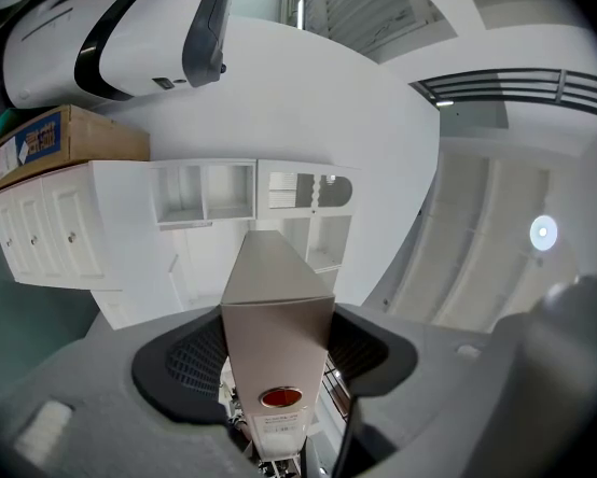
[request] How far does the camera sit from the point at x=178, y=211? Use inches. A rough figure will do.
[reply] The camera is separated from the point at x=178, y=211 by 32 inches.
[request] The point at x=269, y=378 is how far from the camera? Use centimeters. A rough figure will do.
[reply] The range from the camera to the point at x=269, y=378 is 9 centimeters.
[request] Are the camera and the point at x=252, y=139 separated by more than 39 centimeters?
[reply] Yes
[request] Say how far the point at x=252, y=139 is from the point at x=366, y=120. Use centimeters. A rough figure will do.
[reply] The point at x=252, y=139 and the point at x=366, y=120 are 94 centimeters apart.
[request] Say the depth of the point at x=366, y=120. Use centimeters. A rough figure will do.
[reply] The camera is separated from the point at x=366, y=120 by 107 centimeters.
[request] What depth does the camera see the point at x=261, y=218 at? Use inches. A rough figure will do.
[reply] The distance between the lens and the point at x=261, y=218 is 32 inches.
